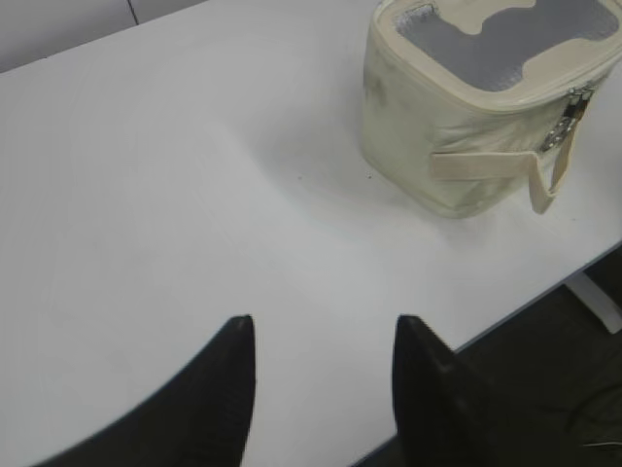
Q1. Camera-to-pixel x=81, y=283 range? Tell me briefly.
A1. The depth is 40.9 centimetres.

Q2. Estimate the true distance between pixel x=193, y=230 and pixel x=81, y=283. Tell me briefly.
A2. Estimated: 10.3 centimetres.

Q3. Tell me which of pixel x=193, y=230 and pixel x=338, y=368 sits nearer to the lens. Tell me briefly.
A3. Pretty sure it's pixel x=338, y=368.

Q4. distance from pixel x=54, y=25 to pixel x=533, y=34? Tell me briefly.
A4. Close to 55.2 centimetres.

